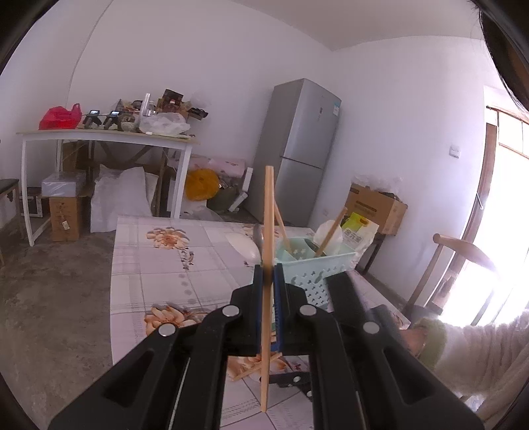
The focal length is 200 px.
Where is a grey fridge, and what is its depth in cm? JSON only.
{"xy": [296, 138], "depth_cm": 185.1}
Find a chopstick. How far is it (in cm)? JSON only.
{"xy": [324, 242], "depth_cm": 25.3}
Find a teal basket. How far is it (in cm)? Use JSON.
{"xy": [304, 271], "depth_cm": 26.5}
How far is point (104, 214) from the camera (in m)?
1.09
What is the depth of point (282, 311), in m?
0.08
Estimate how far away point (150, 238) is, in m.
0.44
